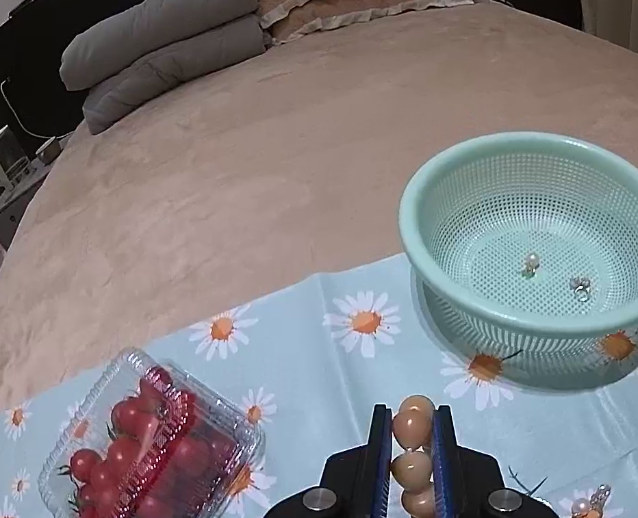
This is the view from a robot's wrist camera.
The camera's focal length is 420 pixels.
Along the viewing direction, how far away is the spot at (94,53)? Answer in a sentence.
Its depth is about 102.1 centimeters.
Tell me if the spot at (438,428) is farther away than the spot at (289,342). Write 1 for yes and 0 for no.
0
From this vantage point, how far off is the spot at (570,154)? Tell me briefly.
Estimated at 31.3 centimeters.
